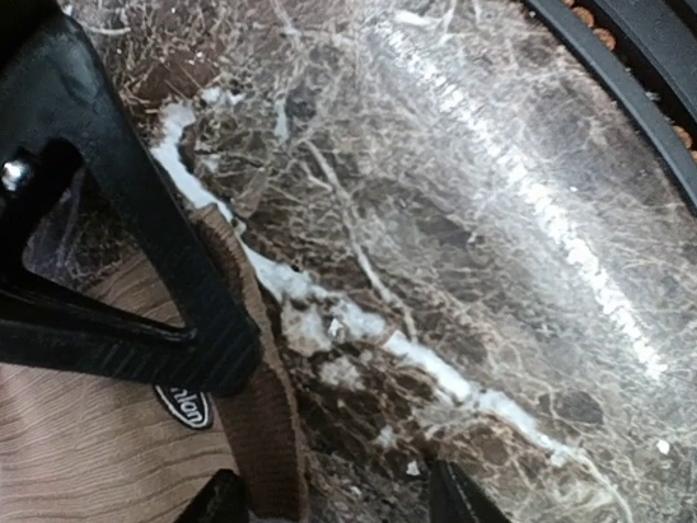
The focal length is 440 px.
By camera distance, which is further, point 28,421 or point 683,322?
point 28,421

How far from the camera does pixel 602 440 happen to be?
0.310ft

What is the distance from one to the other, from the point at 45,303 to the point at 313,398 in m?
0.066

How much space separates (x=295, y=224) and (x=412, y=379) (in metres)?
0.047

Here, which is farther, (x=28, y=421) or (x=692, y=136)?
(x=28, y=421)

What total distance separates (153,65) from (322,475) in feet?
0.408

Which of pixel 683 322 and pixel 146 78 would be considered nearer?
pixel 683 322

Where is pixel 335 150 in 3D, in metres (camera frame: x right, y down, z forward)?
(-0.003, -0.027, 0.103)

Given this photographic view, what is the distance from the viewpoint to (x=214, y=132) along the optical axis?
0.353 ft

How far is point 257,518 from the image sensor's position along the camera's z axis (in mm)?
109

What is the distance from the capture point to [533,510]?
97 mm

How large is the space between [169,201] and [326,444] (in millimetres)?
71

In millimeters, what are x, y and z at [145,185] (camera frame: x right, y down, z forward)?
(-34, -13, 68)

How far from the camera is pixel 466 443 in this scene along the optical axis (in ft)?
0.328

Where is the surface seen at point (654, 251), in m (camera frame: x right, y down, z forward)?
(0.077, -0.002, 0.092)

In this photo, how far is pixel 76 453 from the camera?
11.1 centimetres

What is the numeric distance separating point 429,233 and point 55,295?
8.6 centimetres

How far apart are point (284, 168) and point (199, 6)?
0.059m

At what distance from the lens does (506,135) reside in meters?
0.097

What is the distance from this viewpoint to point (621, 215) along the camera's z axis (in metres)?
0.093

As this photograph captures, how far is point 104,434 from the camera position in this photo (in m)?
0.109
